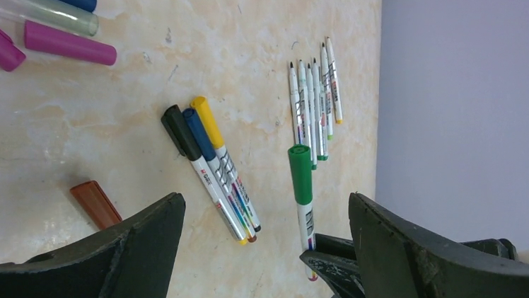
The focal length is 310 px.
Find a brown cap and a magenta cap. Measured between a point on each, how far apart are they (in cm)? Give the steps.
Brown cap: pixel (88, 194), depth ≈ 16.0 cm
Magenta cap: pixel (47, 39), depth ≈ 13.9 cm
Offset in the image plane ≈ 7.3 cm
Depth offset = 16.0 − 13.9 = 2.1 cm
Straight-line distance = √(offset in the image plane² + depth offset²) = √(7.3² + 2.1²) = 7.6 cm
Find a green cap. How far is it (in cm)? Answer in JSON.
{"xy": [298, 153], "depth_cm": 16.1}
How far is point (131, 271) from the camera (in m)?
0.091
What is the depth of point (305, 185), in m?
0.174
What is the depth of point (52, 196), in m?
0.154
